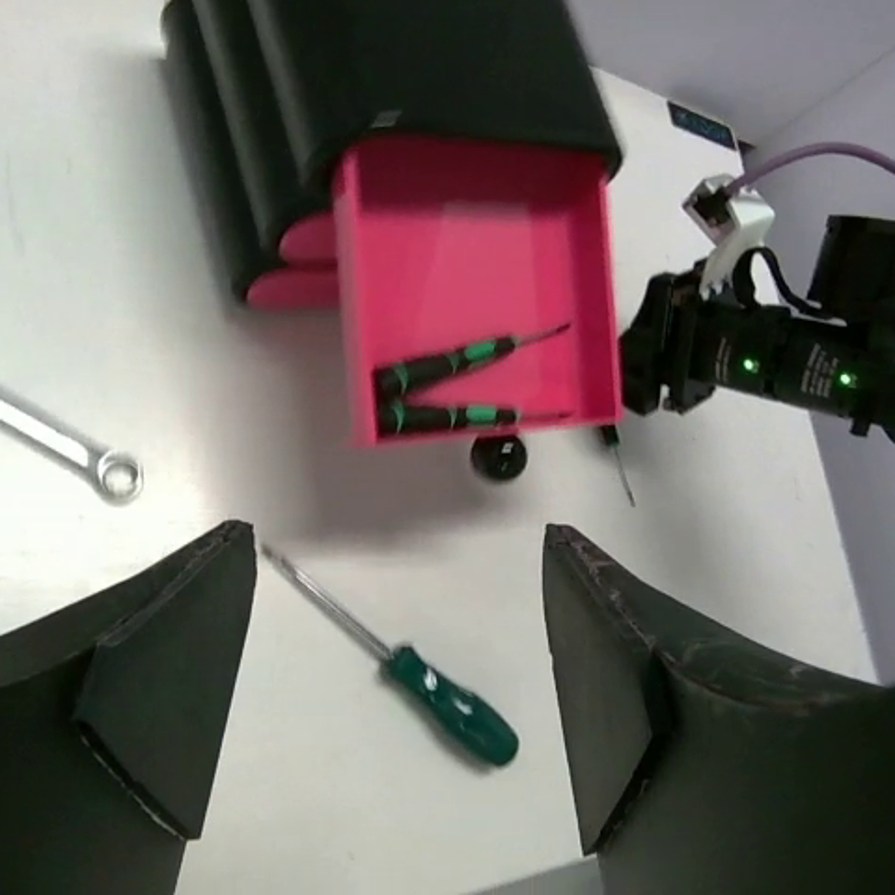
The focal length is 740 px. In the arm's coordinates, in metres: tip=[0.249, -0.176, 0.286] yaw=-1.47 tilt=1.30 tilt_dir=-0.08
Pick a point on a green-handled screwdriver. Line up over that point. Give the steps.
Green-handled screwdriver: pixel (422, 371)
Going straight down, the gripper lands at: (120, 653)
Gap right in the picture ≈ 0.101 m
Gap up in the picture ≈ 0.132 m
Picture right, in the arm's axes = (cos(yaw), sin(yaw)) = (cos(-1.47), sin(-1.47)) = (0.101, -0.995)
Picture up, in the arm's axes = (-sin(yaw), cos(yaw)) = (0.995, 0.101)
Move = gap right * picture right + gap up * picture up = 0.101 * (0.101, -0.995) + 0.132 * (0.995, 0.101) = (0.142, -0.087) m
Target = tip + move = (0.249, -0.176) + (0.142, -0.087) = (0.391, -0.263) m
Distance to move = sqrt(0.142^2 + (-0.087)^2) = 0.167 m
Already lined up (within 0.02 m)? 0.167 >= 0.02, so no
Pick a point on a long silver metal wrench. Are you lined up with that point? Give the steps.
Long silver metal wrench: pixel (110, 470)
Going straight down, the gripper lands at: (120, 653)
Gap right in the picture ≈ -0.019 m
Gap up in the picture ≈ 0.094 m
Picture right, in the arm's axes = (cos(yaw), sin(yaw)) = (cos(-1.47), sin(-1.47)) = (0.101, -0.995)
Picture up, in the arm's axes = (-sin(yaw), cos(yaw)) = (0.995, 0.101)
Move = gap right * picture right + gap up * picture up = -0.019 * (0.101, -0.995) + 0.094 * (0.995, 0.101) = (0.092, 0.028) m
Target = tip + move = (0.249, -0.176) + (0.092, 0.028) = (0.341, -0.148) m
Distance to move = sqrt(0.092^2 + 0.028^2) = 0.096 m
Lined up (within 0.02 m)? 0.096 >= 0.02, so no
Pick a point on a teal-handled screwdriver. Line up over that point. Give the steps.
Teal-handled screwdriver: pixel (459, 709)
Going straight down, the gripper lands at: (120, 653)
Gap right in the picture ≈ 0.189 m
Gap up in the picture ≈ -0.024 m
Picture right, in the arm's axes = (cos(yaw), sin(yaw)) = (cos(-1.47), sin(-1.47)) = (0.101, -0.995)
Picture up, in the arm's axes = (-sin(yaw), cos(yaw)) = (0.995, 0.101)
Move = gap right * picture right + gap up * picture up = 0.189 * (0.101, -0.995) + (-0.024) * (0.995, 0.101) = (-0.005, -0.190) m
Target = tip + move = (0.249, -0.176) + (-0.005, -0.190) = (0.244, -0.366) m
Distance to move = sqrt((-0.005)^2 + (-0.190)^2) = 0.190 m
Already lined up (within 0.02 m)? 0.190 >= 0.02, so no
